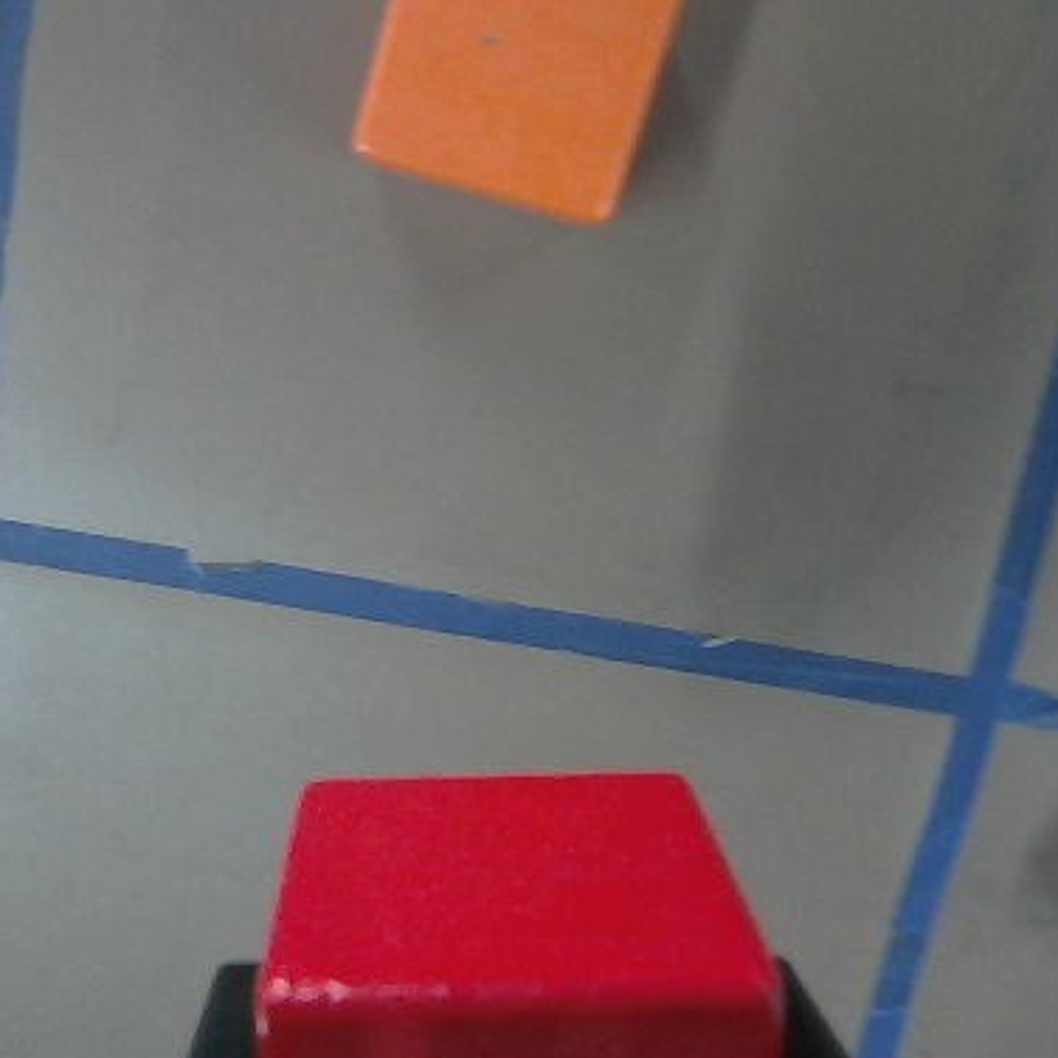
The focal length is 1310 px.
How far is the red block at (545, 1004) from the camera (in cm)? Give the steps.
Real size: about 4.9 cm
Opposite edges: (257, 1004), (780, 1004)
Size in pixels = 780 - 257 = 523 px
Depth = focal length * real size / size in pixels = 1310 * 4.9 / 523 = 12.3 cm
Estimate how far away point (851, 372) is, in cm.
29.1
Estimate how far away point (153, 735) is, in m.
0.319
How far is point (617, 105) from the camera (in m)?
0.234
